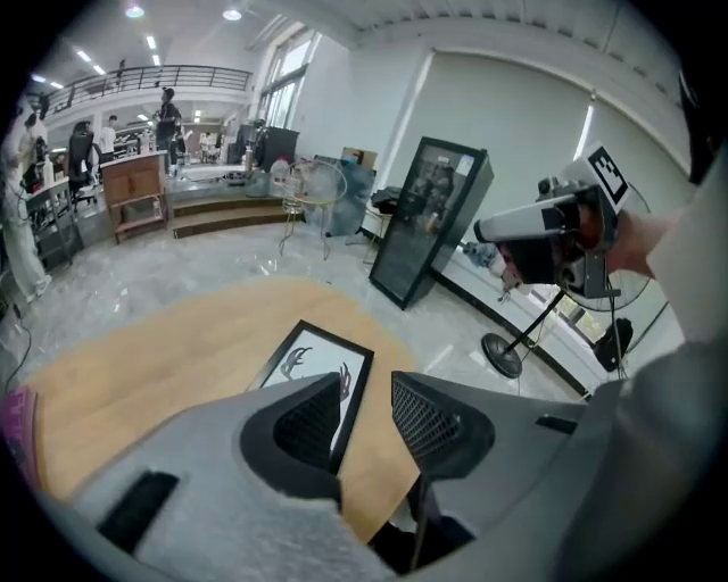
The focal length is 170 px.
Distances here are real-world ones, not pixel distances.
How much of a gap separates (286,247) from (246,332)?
1368 millimetres

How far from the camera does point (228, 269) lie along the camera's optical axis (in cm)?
104.3

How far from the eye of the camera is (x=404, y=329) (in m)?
1.099

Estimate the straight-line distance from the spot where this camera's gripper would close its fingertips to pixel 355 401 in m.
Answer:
0.181

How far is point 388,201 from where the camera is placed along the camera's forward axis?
60.51 inches

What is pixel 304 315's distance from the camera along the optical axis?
35.6cm

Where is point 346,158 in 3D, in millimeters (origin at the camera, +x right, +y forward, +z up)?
(-197, 1803, 1608)

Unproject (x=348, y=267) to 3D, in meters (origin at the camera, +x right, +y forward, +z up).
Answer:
(-0.121, 1.494, 0.192)

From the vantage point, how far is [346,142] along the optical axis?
6.376 ft

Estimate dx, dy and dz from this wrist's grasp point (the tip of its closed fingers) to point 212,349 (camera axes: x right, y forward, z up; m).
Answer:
(-0.271, 0.125, -0.052)

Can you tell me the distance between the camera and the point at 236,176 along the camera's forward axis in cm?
180.8

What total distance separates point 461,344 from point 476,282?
72.3cm

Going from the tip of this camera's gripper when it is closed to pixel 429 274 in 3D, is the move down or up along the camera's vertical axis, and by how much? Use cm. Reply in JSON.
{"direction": "up", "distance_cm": 15.7}

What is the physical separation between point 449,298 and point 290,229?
73.24 inches

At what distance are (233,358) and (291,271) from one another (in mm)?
1080

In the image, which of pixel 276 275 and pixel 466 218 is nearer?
pixel 466 218

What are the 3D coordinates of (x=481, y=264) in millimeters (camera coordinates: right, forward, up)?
(1113, 1412, 237)

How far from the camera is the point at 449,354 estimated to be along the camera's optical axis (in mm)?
1026

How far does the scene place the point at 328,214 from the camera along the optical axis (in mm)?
1748

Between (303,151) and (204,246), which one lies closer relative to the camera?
(204,246)

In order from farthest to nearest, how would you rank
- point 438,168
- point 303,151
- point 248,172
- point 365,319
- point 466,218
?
1. point 303,151
2. point 248,172
3. point 466,218
4. point 438,168
5. point 365,319

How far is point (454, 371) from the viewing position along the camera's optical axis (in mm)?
924

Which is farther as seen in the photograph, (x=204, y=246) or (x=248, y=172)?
(x=248, y=172)

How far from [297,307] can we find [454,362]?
1048mm

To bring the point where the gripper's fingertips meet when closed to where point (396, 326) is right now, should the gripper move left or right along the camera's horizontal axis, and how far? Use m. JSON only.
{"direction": "right", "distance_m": 0.213}

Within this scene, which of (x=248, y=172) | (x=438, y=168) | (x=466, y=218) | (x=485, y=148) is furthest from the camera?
(x=248, y=172)

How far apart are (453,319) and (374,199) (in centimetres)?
135.2
